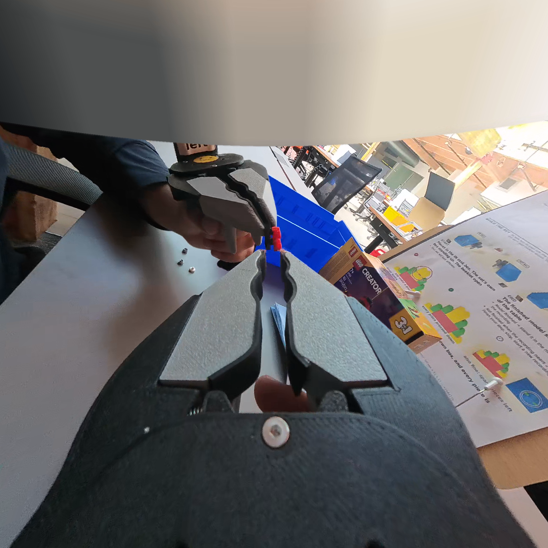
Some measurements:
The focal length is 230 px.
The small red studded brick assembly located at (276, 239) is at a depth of 15.1 centimetres.
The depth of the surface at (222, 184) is 19.1 centimetres.
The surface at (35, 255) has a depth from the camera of 36.8 centimetres.
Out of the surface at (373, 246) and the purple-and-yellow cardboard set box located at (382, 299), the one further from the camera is the surface at (373, 246).
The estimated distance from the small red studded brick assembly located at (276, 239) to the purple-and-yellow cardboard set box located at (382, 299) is 23.3 centimetres.
